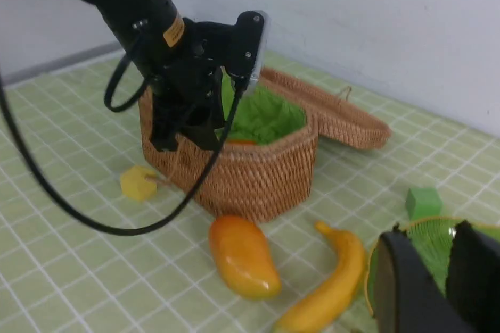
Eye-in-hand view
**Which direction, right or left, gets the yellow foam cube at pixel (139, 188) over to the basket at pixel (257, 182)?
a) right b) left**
a

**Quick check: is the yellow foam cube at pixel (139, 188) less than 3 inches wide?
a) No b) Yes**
b

